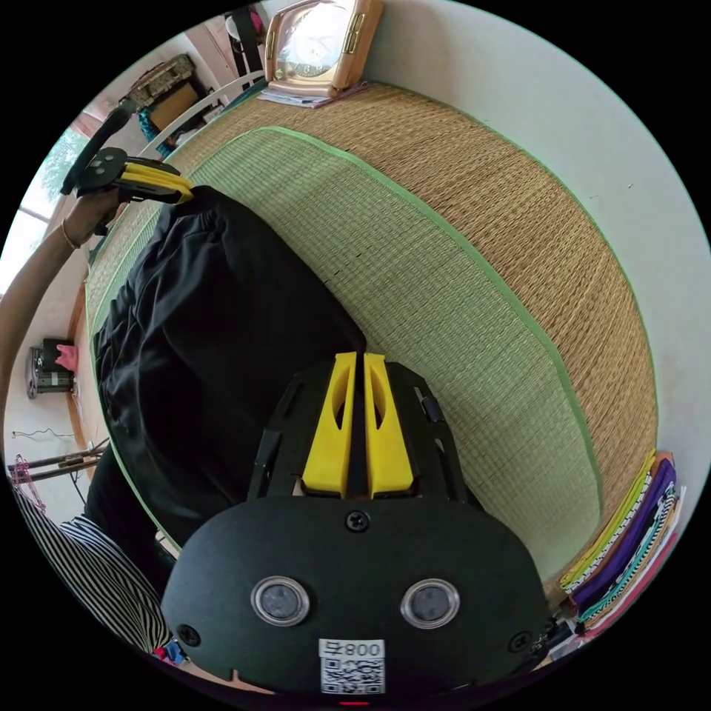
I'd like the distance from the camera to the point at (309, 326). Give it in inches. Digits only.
8.0
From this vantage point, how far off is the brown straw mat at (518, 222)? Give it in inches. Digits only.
7.2
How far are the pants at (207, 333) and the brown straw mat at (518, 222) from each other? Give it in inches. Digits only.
16.5
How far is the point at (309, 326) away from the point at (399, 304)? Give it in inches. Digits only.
3.7
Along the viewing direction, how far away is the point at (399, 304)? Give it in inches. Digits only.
7.8
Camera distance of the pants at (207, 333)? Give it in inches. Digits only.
8.3
